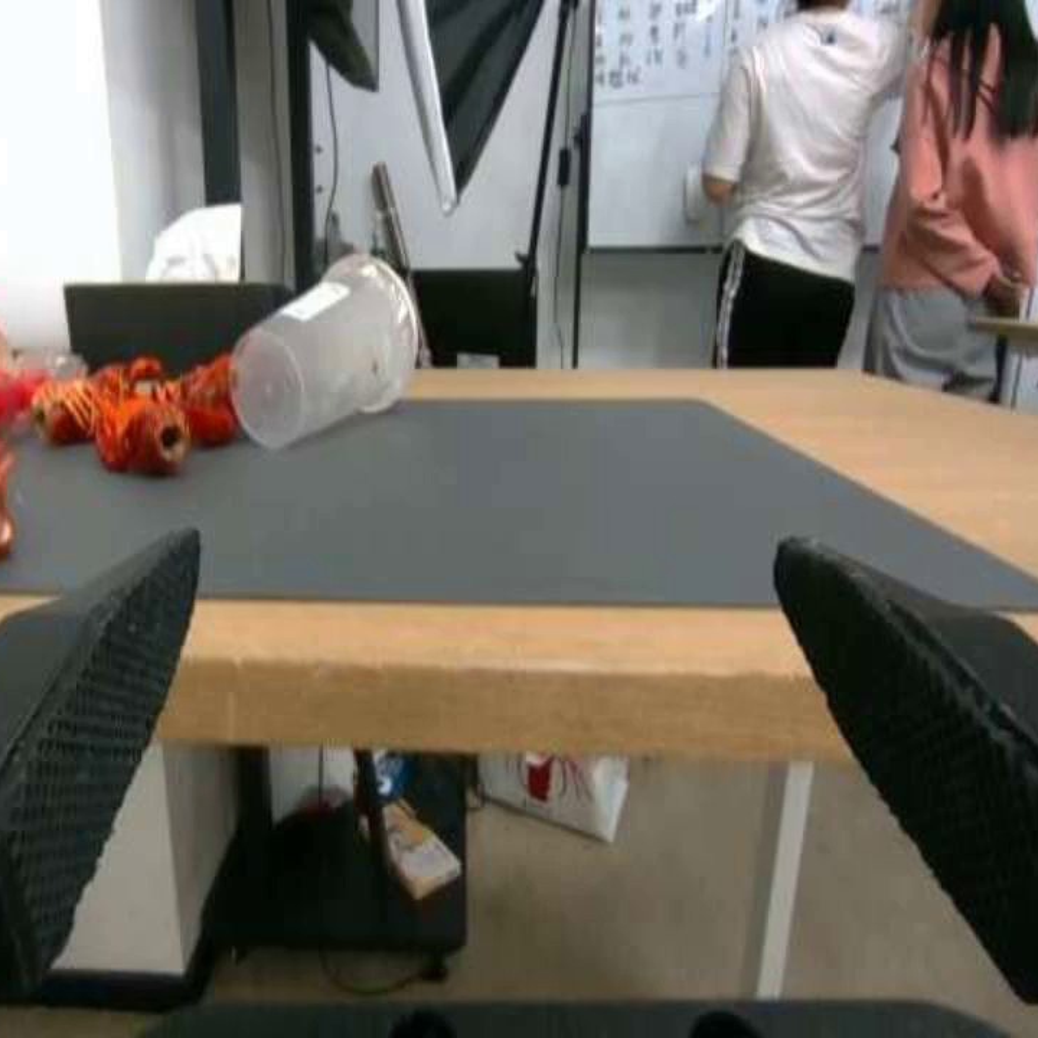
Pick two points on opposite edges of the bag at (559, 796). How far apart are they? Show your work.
Actual size: about 27.4 cm
Endpoints: (485, 794), (623, 799)
Apparent size = sqrt((623 - 485)^2 + (799 - 794)^2) = 138 px
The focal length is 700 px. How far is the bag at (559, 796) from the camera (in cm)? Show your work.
Depth = focal length * actual size / apparent size = 700 * 27.4 / 138 = 139.0 cm
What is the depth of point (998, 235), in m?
1.723
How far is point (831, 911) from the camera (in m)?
1.199
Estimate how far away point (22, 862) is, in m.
0.065
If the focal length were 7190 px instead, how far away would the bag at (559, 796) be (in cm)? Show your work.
Depth = focal length * actual size / apparent size = 7190 * 27.4 / 138 = 1427.6 cm
